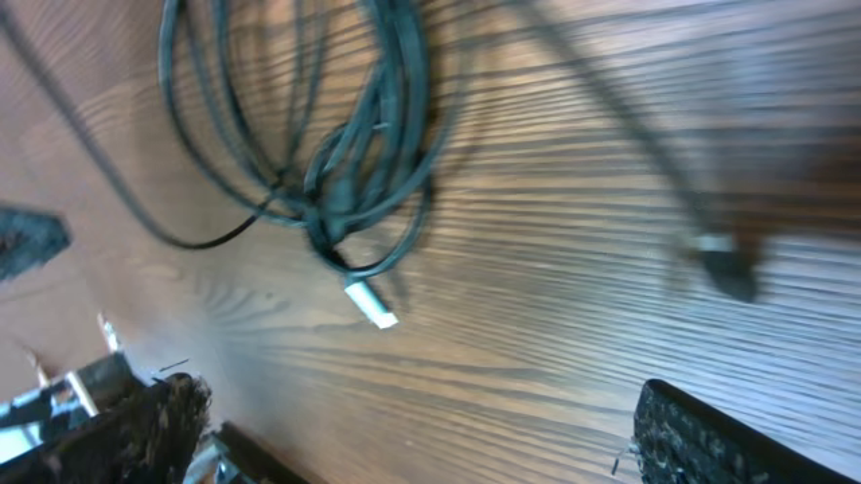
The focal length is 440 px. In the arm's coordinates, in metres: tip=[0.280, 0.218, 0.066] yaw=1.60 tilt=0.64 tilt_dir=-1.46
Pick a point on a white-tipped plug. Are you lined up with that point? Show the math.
White-tipped plug: pixel (359, 291)
Where the gripper would land if it went straight down: (562, 258)
Error right in the image ≈ -0.089 m
Error up in the image ≈ -0.043 m
Image right, in the arm's axes = (cos(yaw), sin(yaw)) = (cos(1.60), sin(1.60)) = (-0.029, 1.000)
Image up, in the arm's axes = (-sin(yaw), cos(yaw)) = (-1.000, -0.029)
Move = error right × image right + error up × image up = -0.089 × (-0.029, 1.000) + (-0.043) × (-1.000, -0.029) = (0.046, -0.088) m
Goal = tip + move = (0.280, 0.218) + (0.046, -0.088) = (0.326, 0.130) m
Distance to move = √(0.046² + (-0.088)²) = 0.099 m
Lined up (within 0.02 m)? 0.099 ≥ 0.02, so no
